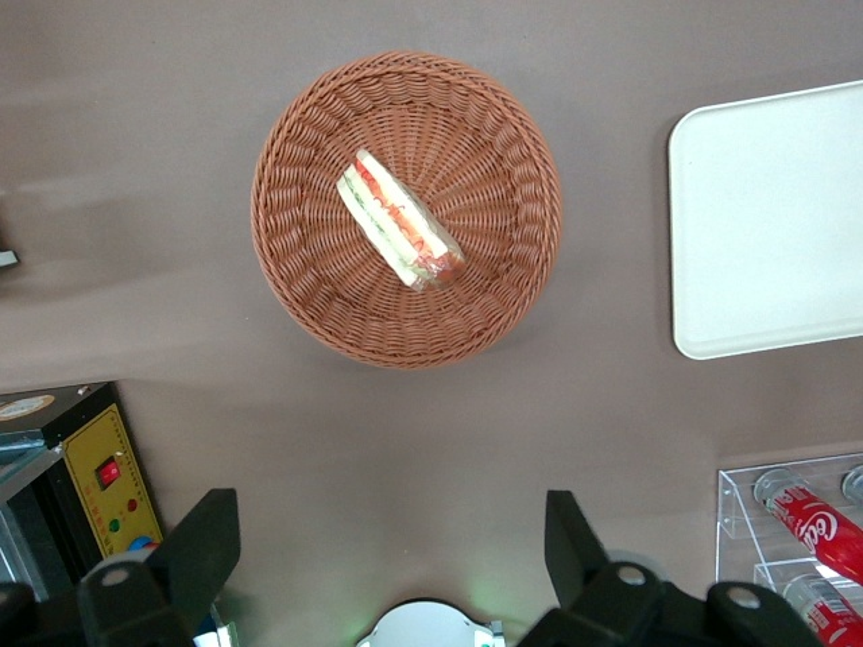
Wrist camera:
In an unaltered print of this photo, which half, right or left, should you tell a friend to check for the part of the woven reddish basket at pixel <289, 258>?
left
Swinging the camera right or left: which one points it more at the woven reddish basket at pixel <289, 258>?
left
